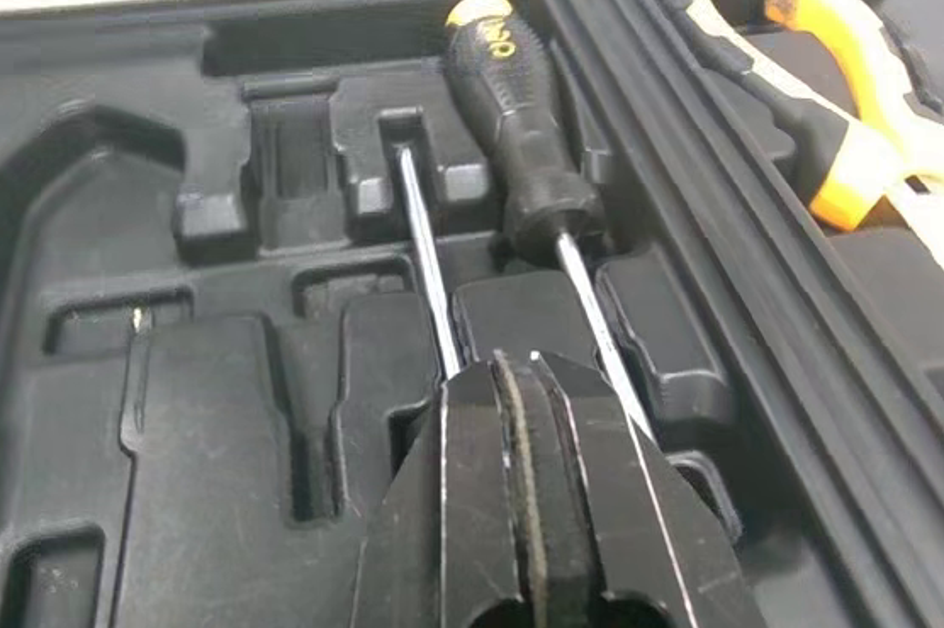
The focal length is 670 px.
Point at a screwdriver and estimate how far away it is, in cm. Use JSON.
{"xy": [500, 73], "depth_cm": 15.3}
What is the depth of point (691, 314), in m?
0.118
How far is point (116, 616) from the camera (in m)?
0.088
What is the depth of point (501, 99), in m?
0.149
